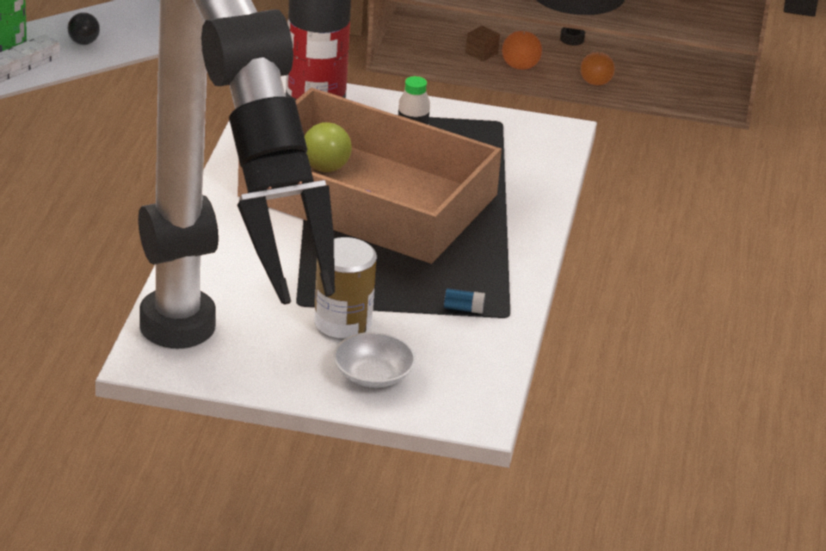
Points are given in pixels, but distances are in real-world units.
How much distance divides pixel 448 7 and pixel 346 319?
1770mm

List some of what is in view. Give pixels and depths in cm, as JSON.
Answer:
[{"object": "can", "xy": [349, 291], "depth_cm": 296.4}, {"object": "battery", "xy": [464, 300], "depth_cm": 306.0}]

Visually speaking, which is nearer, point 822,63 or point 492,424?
point 492,424

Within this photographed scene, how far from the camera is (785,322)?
4146 mm

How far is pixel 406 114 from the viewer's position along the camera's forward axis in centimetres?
334.6

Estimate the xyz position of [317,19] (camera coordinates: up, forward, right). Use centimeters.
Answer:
(35.8, 332.5, -13.3)

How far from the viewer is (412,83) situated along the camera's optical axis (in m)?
3.333

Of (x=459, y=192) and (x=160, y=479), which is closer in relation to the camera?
(x=459, y=192)

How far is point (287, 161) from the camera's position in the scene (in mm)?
2539

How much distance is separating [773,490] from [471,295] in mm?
918

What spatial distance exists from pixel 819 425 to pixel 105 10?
1.810 meters

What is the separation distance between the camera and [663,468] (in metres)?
3.794

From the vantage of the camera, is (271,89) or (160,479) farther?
(160,479)

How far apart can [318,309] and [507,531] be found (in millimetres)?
778

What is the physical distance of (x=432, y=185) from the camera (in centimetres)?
331.3

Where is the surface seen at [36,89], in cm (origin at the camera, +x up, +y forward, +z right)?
(36.1, 463.1, -73.3)

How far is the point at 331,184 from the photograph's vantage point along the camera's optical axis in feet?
10.414

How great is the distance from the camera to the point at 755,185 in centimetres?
450.8
